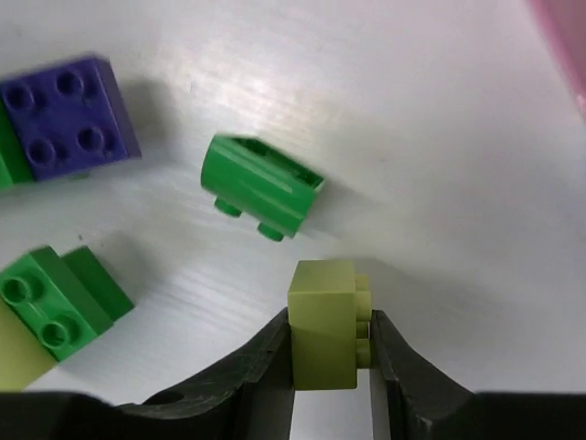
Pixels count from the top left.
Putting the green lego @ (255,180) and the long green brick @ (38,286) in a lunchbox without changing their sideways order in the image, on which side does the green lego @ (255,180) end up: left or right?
right
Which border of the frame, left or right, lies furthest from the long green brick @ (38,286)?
right
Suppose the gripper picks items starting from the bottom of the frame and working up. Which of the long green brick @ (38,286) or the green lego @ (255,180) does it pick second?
the green lego
